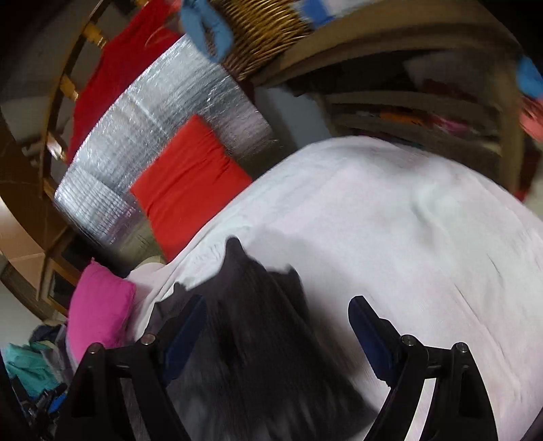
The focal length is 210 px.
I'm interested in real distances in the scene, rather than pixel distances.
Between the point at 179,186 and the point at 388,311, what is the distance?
0.669 meters

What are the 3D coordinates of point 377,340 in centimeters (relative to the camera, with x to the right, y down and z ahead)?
(4.3, 4.2, 7.2)

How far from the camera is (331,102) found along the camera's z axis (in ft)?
2.206

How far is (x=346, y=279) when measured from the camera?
9.18 inches

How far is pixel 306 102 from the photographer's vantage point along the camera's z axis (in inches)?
27.97

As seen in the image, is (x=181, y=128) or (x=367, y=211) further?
(x=181, y=128)

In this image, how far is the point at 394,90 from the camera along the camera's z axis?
39.5 cm

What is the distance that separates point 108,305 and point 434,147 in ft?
3.099

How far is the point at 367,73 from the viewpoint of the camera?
1.426 ft

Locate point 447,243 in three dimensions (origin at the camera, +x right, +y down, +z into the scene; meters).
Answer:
(0.194, 0.005, 0.175)

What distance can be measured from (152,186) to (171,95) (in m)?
0.353

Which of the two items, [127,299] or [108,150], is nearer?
[127,299]

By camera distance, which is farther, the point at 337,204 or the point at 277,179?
the point at 277,179

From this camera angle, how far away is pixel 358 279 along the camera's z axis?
224 millimetres

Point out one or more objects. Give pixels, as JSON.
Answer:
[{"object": "wicker basket", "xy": [265, 30]}]

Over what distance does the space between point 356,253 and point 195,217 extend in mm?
500

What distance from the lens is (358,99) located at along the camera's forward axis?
1.736 feet

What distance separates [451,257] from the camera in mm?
164
